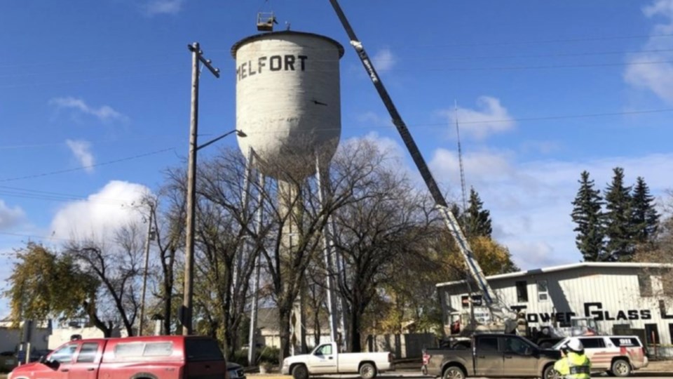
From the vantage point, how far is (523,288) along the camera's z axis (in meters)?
42.7

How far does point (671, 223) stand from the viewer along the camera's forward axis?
33.7 meters

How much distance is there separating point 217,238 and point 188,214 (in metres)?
11.3

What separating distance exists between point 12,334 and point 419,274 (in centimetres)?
3912

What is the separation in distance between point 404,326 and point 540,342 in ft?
89.0

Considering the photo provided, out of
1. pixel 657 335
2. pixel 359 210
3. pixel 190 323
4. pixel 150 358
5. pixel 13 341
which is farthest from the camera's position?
pixel 13 341

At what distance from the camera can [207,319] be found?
49.0 m

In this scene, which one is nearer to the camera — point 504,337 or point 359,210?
point 504,337

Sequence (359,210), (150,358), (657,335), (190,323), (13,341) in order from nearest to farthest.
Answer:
(150,358), (190,323), (359,210), (657,335), (13,341)

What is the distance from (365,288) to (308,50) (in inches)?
489

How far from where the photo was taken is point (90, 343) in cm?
1566

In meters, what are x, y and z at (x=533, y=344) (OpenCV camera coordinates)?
(6.37, 5.01, 21.09)

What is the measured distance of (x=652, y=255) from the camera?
35.6 meters

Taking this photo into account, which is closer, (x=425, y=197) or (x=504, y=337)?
(x=504, y=337)

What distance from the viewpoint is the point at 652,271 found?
123 feet

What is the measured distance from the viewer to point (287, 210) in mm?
30297

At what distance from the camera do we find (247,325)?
199 ft

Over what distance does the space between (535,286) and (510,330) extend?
6.69 metres

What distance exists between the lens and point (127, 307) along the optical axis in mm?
45531

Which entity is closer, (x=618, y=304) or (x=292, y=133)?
(x=292, y=133)

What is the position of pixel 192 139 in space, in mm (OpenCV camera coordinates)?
(-4557, -1586, 20594)

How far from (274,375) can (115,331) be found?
126ft

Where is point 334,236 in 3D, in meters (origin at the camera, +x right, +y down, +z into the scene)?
(-0.12, 2.23, 31.12)
